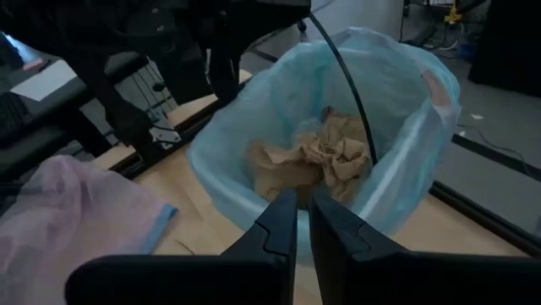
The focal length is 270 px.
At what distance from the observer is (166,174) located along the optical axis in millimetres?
692

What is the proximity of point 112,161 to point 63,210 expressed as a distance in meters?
0.191

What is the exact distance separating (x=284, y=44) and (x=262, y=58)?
0.929 feet

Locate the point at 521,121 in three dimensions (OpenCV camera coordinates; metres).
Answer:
(1.534, -0.199, 1.677)

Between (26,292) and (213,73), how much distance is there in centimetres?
52.8

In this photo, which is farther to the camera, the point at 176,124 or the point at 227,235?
the point at 176,124

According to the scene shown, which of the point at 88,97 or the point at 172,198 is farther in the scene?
the point at 88,97

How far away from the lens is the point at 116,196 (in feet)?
1.994

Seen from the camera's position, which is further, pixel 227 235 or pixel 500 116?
pixel 500 116

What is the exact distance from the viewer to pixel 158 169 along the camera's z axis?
2.334 feet

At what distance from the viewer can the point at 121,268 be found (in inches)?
1.38

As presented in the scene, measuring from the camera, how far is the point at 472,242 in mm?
446

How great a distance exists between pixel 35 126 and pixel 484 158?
2134 millimetres

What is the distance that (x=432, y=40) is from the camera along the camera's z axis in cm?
210.0

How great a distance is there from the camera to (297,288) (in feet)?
1.511

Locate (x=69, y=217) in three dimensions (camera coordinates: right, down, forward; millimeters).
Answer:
(-429, 133, 567)

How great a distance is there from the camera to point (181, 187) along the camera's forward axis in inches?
25.70

